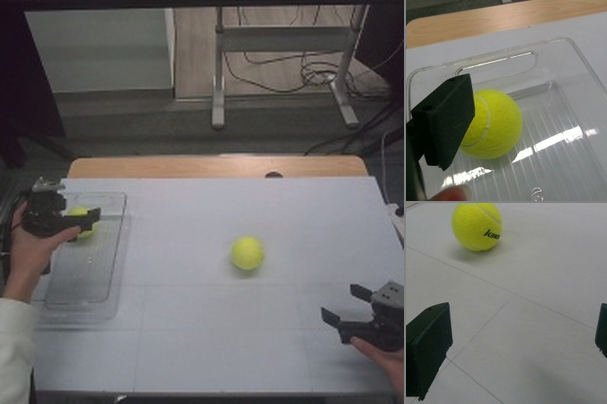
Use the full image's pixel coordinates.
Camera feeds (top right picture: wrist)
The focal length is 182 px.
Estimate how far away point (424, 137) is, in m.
0.069
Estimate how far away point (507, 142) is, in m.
0.161
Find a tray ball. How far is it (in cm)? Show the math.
Position in the image: (494, 125)
Opposite edges: (485, 158), (502, 92)
Apparent size = √((502 − 485)² + (158 − 92)²) = 68 px
Real size ≈ 6.2 cm
Depth = focal length × real size / apparent size = 182 × 6.2 / 68 = 16.6 cm
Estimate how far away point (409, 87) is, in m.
0.162
